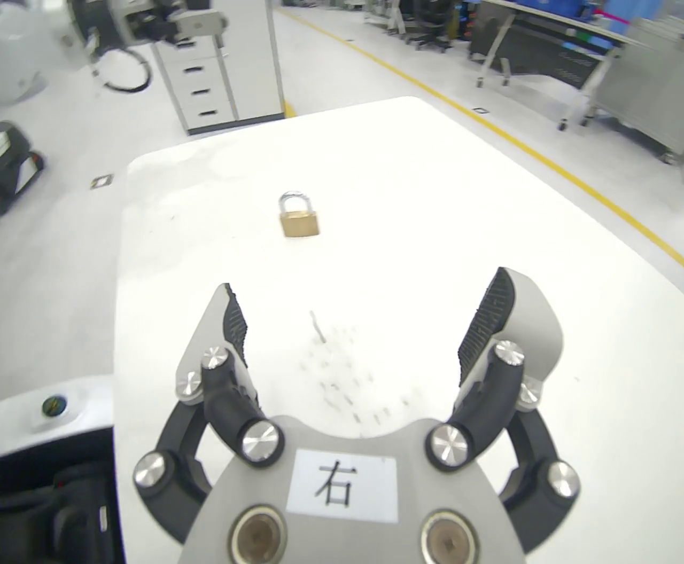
Q1. Estimate how far the matching label at column 342, row 487 lies from the surface at column 430, row 88 in the physical scene. In centimeters, please. Return JSON.
A1. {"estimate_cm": 313}

Q2. Please determine whether the matching label at column 342, row 487 is closer to the camera than the surface at column 376, row 88. Return JSON.
A2. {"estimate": true}

Q3. Between the surface at column 430, row 88 and the surface at column 484, row 114, which is nearer the lens? Return JSON.
A3. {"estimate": "surface at column 484, row 114"}

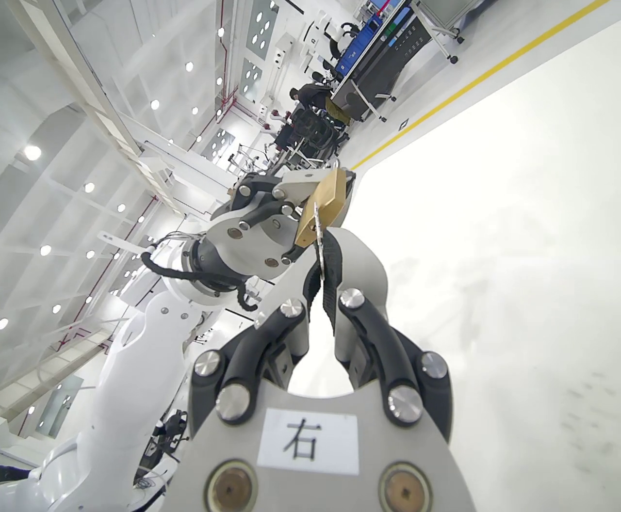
Q4. Estimate how far the blocky brass padlock at column 326, row 201 lies from the key at column 318, row 232 in the physical scene. In centimeters, please. Return JSON.
A4. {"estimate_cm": 2}

Q5. Please determine whether the blocky brass padlock at column 326, row 201 is closer to the camera than the surface at column 537, row 353. Return JSON.
A5. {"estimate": true}

Q6. Between the surface at column 410, row 75 and the key at column 318, row 232, which is nearer the lens? Return JSON.
A6. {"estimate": "key at column 318, row 232"}

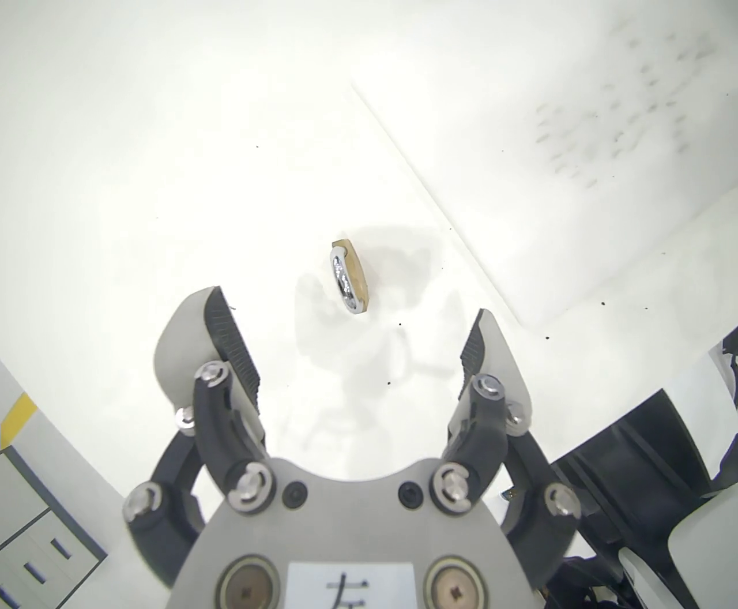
Q7. Estimate how far the surface at column 256, row 232 lies from the white table at column 173, row 115 in the physical scene. In centimeters, please. Return JSON.
A7. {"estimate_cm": 9}

Q8. Please determine whether the white table at column 173, row 115 is closer to the camera than the silver shackle at column 349, row 277. Return JSON.
A8. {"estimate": false}

Q9. Between the surface at column 243, row 449 and the surface at column 320, row 339, which is nearer the lens? Return JSON.
A9. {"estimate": "surface at column 243, row 449"}

